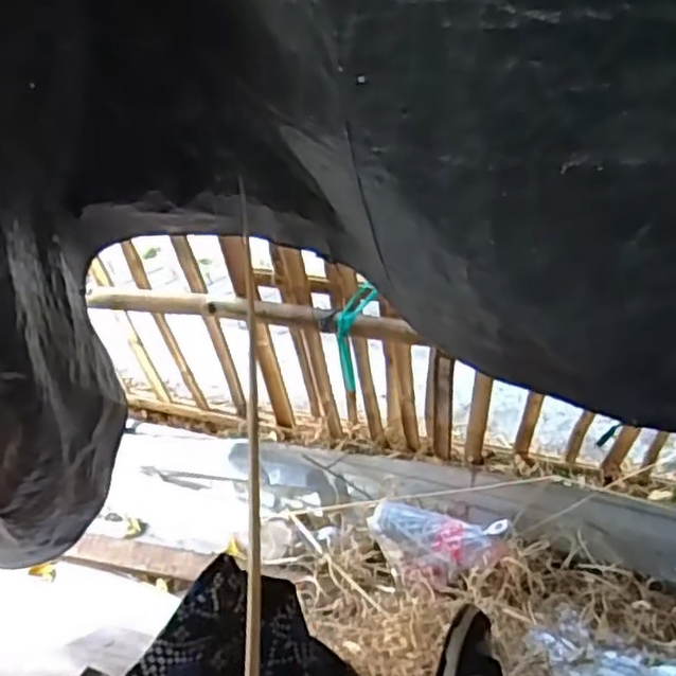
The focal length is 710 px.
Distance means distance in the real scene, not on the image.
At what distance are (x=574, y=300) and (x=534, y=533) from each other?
603 millimetres

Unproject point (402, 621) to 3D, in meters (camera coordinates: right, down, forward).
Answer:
(0.099, 0.436, 1.088)

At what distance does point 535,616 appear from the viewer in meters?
1.10

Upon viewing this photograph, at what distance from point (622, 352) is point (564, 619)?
22.74 inches

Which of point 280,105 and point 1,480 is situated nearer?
point 280,105

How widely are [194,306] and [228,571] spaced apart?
0.79 metres

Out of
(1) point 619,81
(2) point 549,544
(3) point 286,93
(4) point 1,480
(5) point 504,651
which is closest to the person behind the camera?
(1) point 619,81

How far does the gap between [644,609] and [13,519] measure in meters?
0.95

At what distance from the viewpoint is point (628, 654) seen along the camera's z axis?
1.09 meters

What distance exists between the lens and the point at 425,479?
4.169 feet

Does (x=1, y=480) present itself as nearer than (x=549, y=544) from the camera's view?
Yes

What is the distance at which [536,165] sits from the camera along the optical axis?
2.013ft

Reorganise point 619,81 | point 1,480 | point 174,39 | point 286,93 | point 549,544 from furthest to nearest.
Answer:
point 549,544 → point 1,480 → point 174,39 → point 286,93 → point 619,81

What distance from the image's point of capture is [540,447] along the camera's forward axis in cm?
147.6

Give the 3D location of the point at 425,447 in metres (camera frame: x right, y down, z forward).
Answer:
(0.174, 0.218, 1.407)

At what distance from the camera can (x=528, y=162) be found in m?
0.61

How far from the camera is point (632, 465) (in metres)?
1.34

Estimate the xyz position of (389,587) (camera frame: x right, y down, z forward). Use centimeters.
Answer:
(8.5, 41.3, 117.3)

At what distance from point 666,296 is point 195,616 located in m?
0.54

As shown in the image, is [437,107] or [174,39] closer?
[437,107]

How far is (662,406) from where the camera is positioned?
79.1 centimetres

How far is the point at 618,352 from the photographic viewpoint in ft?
2.48

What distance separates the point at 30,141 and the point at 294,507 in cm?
78.9
